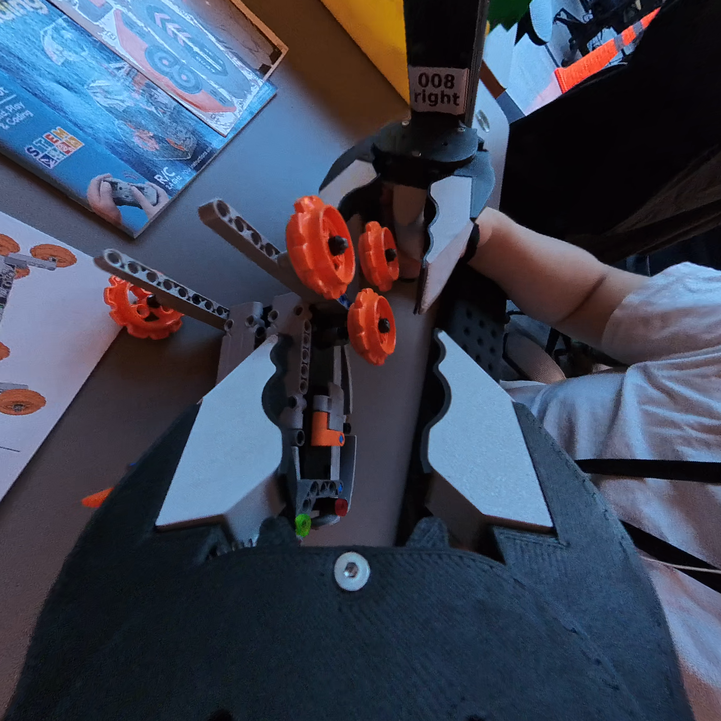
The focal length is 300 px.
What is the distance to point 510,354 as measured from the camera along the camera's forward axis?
0.570 meters

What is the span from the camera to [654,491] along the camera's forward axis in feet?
0.846

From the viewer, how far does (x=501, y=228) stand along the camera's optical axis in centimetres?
31.4

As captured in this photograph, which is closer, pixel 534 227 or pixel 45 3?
pixel 45 3

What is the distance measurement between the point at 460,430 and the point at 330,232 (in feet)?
0.295

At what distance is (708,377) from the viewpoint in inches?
10.60

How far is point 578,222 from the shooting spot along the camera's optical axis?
2.399ft

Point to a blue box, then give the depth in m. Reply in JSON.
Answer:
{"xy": [97, 117], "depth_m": 0.178}

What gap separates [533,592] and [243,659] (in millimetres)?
44

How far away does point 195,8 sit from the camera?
0.740ft

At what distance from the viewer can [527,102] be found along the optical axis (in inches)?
91.57

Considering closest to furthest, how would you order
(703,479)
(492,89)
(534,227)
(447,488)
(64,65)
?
(447,488) → (64,65) → (703,479) → (492,89) → (534,227)

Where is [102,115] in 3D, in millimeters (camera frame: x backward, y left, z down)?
(-180, 154, -146)

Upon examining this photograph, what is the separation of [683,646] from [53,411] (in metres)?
0.416

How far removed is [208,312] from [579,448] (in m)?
0.354

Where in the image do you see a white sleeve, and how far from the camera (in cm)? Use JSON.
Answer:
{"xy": [665, 319], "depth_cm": 30.8}

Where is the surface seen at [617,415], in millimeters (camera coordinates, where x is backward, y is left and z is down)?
(-298, -254, 55)

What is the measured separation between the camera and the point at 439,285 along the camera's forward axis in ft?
0.531

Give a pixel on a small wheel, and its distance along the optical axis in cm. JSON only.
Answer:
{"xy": [378, 255], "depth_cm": 14.9}

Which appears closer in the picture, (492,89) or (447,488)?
(447,488)
